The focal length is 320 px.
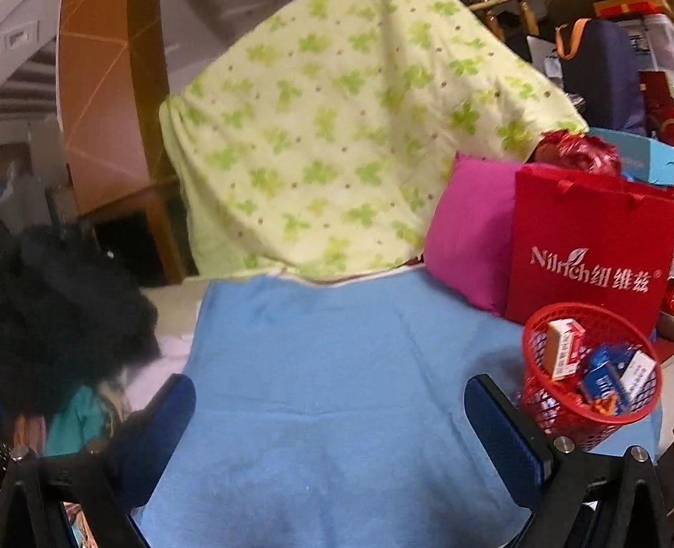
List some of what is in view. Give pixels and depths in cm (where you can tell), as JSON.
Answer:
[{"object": "black garment", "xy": [45, 313]}, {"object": "green clover-print cloth", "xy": [329, 127], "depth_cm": 112.3}, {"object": "blue towel", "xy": [329, 395], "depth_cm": 54.1}]

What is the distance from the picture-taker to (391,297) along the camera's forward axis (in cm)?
84.7

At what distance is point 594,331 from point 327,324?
0.596m

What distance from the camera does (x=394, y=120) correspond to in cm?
107.6

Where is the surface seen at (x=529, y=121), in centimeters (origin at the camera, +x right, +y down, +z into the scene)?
(50.8, -40.6, 65.4)

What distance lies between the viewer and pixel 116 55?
29.35 inches

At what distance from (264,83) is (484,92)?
2.647 feet

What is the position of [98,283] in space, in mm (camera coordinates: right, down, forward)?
(-644, 20, 680)

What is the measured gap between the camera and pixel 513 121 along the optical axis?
2.313 feet

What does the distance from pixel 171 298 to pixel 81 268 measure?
331mm

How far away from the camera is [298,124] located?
3.649 ft

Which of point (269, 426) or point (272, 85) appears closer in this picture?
point (269, 426)

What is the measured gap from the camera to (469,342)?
1.952 ft

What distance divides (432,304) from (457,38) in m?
0.905

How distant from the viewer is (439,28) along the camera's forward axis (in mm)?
835

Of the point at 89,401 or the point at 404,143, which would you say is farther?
the point at 404,143

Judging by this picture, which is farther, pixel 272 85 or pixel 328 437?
pixel 272 85

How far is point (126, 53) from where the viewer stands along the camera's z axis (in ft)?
2.472
